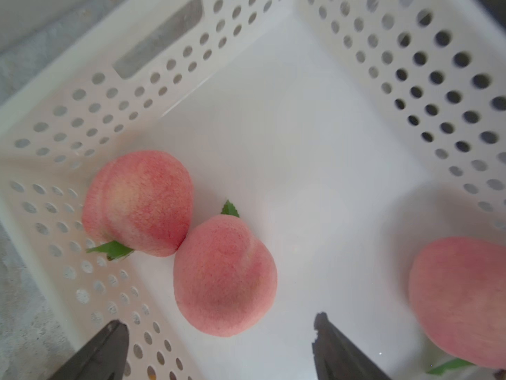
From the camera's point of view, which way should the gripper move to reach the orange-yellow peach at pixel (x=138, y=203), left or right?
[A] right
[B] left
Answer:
B
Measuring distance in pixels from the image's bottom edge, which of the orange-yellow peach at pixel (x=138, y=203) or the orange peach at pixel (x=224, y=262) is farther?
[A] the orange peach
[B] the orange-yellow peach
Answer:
B
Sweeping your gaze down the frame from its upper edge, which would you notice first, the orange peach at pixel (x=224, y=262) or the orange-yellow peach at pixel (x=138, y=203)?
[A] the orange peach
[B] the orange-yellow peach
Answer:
B
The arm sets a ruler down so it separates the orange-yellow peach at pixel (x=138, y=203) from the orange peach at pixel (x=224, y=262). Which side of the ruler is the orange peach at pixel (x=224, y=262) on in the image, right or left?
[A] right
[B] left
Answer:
A
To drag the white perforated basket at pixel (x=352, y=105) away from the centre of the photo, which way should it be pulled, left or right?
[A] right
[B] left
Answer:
A
